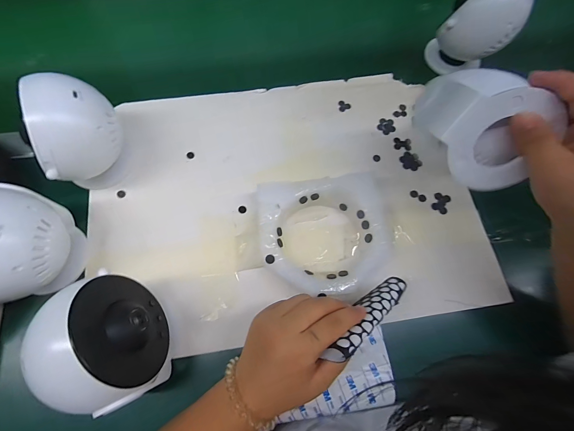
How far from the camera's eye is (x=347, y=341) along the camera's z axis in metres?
0.21

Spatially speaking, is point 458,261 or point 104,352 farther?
point 458,261

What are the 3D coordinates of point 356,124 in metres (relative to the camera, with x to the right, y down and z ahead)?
(0.101, -0.131, 0.420)

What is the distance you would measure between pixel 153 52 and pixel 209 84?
0.698ft

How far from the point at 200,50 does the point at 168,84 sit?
0.565 ft

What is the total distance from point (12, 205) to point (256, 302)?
0.25m

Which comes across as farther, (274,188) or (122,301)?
(274,188)

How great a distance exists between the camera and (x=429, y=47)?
1.565 feet

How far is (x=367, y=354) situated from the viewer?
29.6cm

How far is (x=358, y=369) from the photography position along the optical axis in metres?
0.29

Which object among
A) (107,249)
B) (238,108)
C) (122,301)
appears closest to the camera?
(122,301)

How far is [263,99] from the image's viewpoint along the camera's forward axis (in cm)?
41.8

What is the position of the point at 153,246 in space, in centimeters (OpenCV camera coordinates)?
(-16.4, 3.9, 33.7)

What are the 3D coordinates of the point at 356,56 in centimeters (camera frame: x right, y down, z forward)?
(22.1, -50.5, 92.9)

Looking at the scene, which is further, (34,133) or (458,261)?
(458,261)

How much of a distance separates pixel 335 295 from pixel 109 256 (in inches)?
10.44

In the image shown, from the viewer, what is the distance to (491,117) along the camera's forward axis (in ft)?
0.79

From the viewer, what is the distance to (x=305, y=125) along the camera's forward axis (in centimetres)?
41.5

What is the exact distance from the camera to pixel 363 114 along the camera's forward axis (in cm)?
42.7

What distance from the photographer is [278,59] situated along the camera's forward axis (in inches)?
39.90

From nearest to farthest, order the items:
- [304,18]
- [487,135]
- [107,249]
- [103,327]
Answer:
[103,327]
[487,135]
[107,249]
[304,18]

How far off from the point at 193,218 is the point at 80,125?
0.15 meters

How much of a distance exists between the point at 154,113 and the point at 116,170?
93 mm
